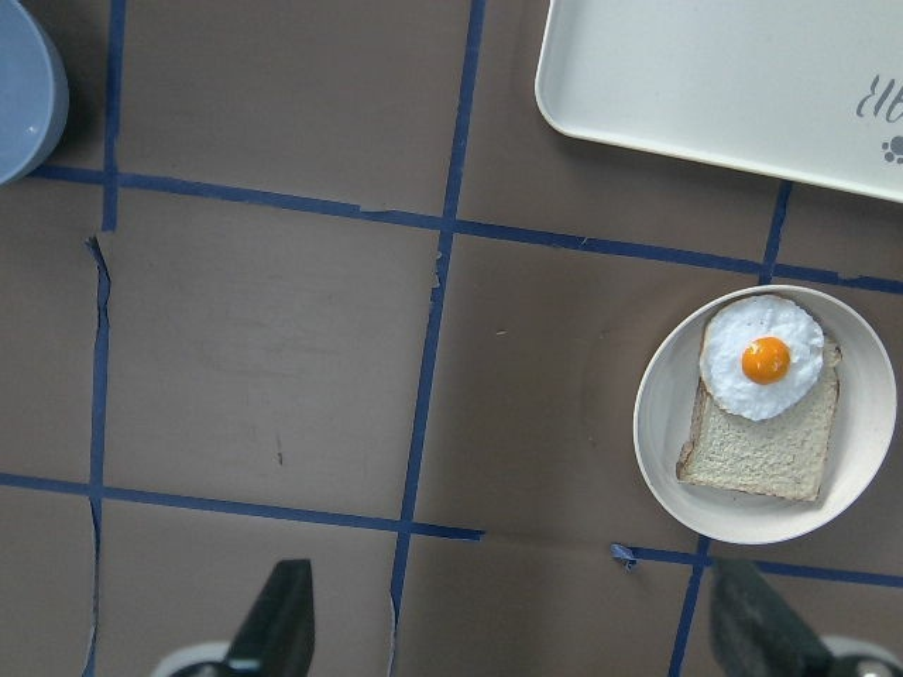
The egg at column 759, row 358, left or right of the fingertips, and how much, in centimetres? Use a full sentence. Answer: The left-right offset of the egg at column 759, row 358 with respect to the end effector is 20 centimetres right.
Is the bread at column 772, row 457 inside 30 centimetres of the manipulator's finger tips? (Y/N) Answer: N
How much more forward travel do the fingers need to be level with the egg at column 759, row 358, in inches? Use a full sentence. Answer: In the pointing direction, the distance still to close between the jaws and the egg at column 759, row 358 is 12 inches.
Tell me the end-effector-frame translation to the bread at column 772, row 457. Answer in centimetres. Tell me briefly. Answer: Move 23 centimetres right, 7 centimetres down and 33 centimetres forward.
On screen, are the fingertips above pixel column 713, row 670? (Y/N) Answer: Y.
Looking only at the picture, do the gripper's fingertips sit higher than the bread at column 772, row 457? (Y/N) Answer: N.
